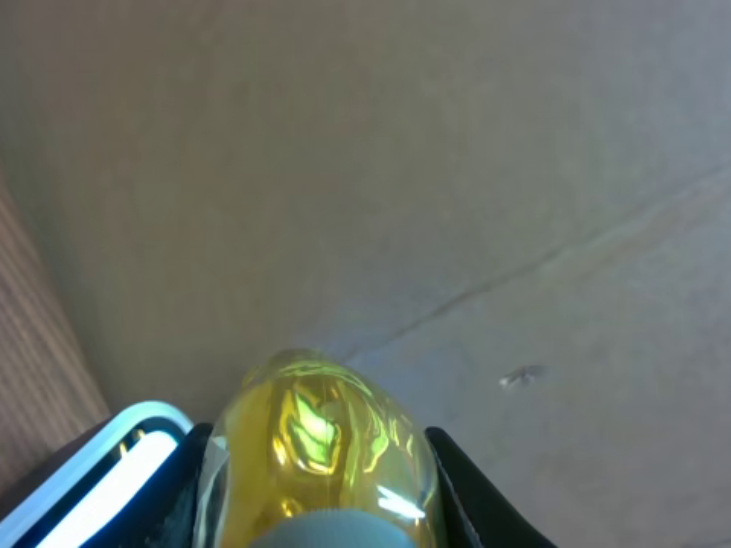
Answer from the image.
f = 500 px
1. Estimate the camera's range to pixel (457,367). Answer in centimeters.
Roughly 25.4 centimeters from the viewpoint.
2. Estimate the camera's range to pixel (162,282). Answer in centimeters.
Roughly 30.2 centimeters from the viewpoint.
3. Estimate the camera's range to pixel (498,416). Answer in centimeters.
Roughly 24.9 centimeters from the viewpoint.
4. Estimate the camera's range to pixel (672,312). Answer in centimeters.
Roughly 22.8 centimeters from the viewpoint.
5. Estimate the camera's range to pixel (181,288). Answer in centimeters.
Roughly 29.8 centimeters from the viewpoint.
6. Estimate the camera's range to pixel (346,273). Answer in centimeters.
Roughly 27.0 centimeters from the viewpoint.
